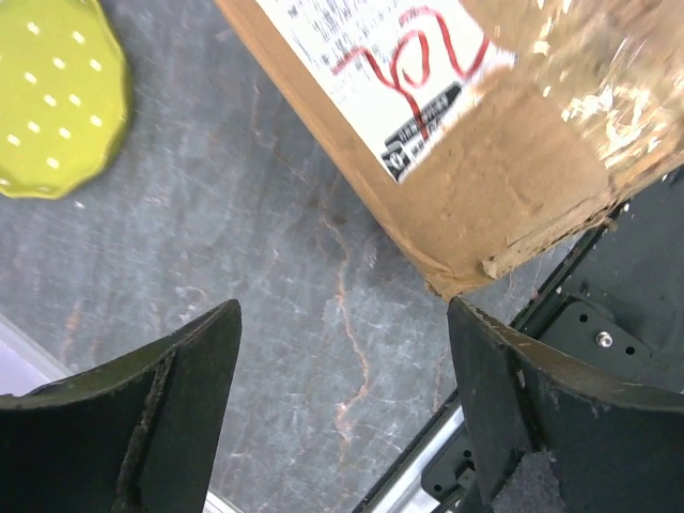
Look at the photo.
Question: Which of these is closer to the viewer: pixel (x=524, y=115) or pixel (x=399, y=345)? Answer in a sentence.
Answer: Looking at pixel (x=524, y=115) and pixel (x=399, y=345), what sits nearer the lens is pixel (x=524, y=115).

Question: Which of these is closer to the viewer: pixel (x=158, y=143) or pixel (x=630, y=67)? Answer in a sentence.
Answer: Looking at pixel (x=158, y=143) and pixel (x=630, y=67), what sits nearer the lens is pixel (x=630, y=67).

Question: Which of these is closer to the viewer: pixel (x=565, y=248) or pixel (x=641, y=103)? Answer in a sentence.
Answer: Looking at pixel (x=565, y=248) and pixel (x=641, y=103), what sits nearer the lens is pixel (x=641, y=103).

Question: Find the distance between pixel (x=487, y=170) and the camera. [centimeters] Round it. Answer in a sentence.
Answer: Pixel (x=487, y=170) sits 14 cm from the camera.

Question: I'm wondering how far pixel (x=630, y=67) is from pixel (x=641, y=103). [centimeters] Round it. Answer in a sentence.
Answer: A string stretched from pixel (x=641, y=103) to pixel (x=630, y=67) would measure 1 cm.

